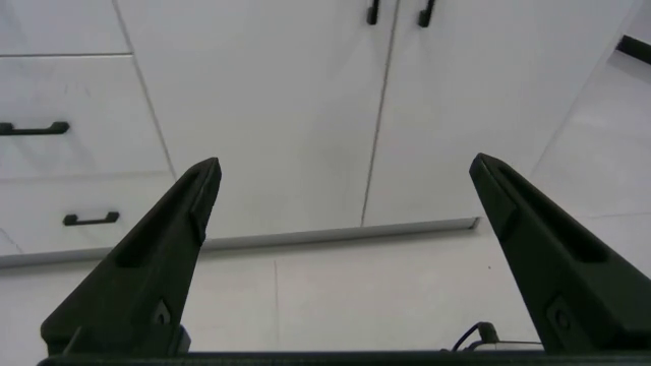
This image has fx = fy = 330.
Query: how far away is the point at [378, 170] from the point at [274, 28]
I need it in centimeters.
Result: 33.9 cm
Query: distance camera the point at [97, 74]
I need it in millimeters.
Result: 503 mm
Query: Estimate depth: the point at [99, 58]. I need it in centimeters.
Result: 48.9 cm
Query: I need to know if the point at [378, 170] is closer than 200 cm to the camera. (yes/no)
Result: yes
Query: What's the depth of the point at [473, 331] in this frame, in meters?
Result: 0.731 m
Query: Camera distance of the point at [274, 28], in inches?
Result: 19.3 in
